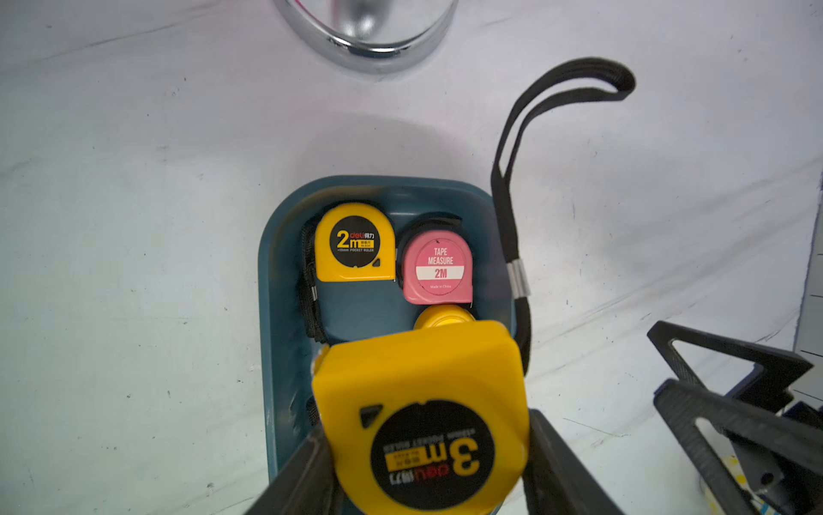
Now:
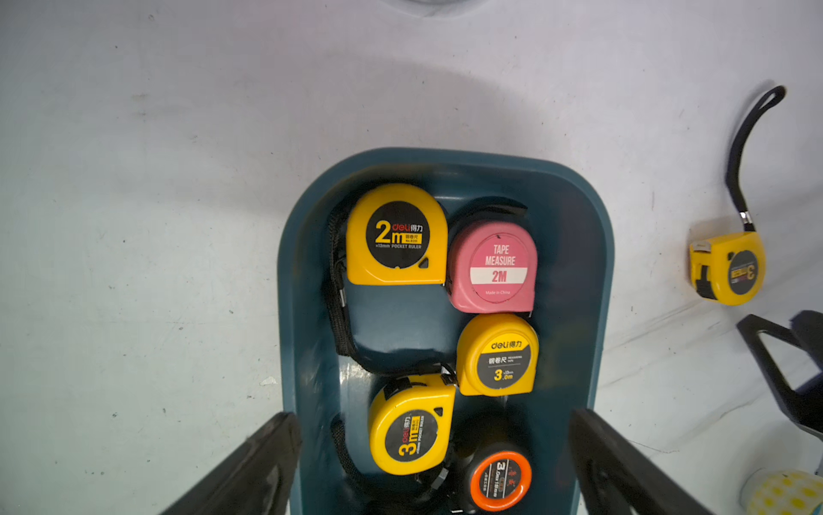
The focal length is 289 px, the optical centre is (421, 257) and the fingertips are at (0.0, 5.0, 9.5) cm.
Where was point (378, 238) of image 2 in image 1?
[339, 244]
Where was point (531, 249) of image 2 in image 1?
[466, 251]
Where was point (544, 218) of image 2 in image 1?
[473, 225]
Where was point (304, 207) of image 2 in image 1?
[277, 219]
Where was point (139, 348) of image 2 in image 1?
[152, 340]
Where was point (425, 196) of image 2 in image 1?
[376, 211]
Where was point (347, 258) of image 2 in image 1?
[316, 260]
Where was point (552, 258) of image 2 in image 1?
[483, 258]
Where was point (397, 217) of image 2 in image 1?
[353, 228]
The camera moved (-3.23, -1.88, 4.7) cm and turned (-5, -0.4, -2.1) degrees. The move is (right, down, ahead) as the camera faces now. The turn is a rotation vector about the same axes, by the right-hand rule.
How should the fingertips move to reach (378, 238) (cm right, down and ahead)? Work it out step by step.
In image 1: (339, 244)
Lens distortion: small
With the camera's turn undone = (339, 244) rotated by (5, 0.4, 2.1) degrees = (342, 216)
Shift in x = 342 - 378 = -36 px
Pixels from centre = 342 - 421 = -79 px
Depth = (focal length * move right - pixels from centre * move ahead) / shift = (289 * (-3.23) - (-79) * 4.7) / (-36) = (-933.47 - (-371.3)) / (-36) = -562.17 / (-36) = 15.6 cm
Right of the camera = (x - centre x) * depth / focal length = (378 - 421) * 15.6 / 289 = -2.3 cm
Down from the camera = (y - centre y) * depth / focal length = (238 - 257) * 15.6 / 289 = -1.0 cm
Offset = (right, down, depth) - fingertips = (-2.3, -1.0, 15.6) - (0.0, 5.0, 9.5) = (-2.3, -6.0, 6.1) cm
If I closed now, would that point be between the fingertips? no
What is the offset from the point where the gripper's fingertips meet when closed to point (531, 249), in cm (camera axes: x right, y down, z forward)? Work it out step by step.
In image 1: (466, 251)
Lens distortion: small
With the camera's turn undone = (466, 251) rotated by (5, 0.4, 2.1) degrees = (469, 227)
Shift in x = 469 - 531 = -62 px
Pixels from centre = 469 - 421 = 48 px
Depth = (focal length * move right - pixels from centre * move ahead) / shift = (289 * (-3.23) - 48 * 4.7) / (-62) = (-933.47 - 225.6) / (-62) = -1159.07 / (-62) = 18.7 cm
Right of the camera = (x - centre x) * depth / focal length = (531 - 421) * 18.7 / 289 = 7.1 cm
Down from the camera = (y - centre y) * depth / focal length = (249 - 257) * 18.7 / 289 = -0.5 cm
Offset = (right, down, depth) - fingertips = (7.1, -0.5, 18.7) - (0.0, 5.0, 9.5) = (7.1, -5.5, 9.2) cm
If I closed now, would that point be between the fingertips? no
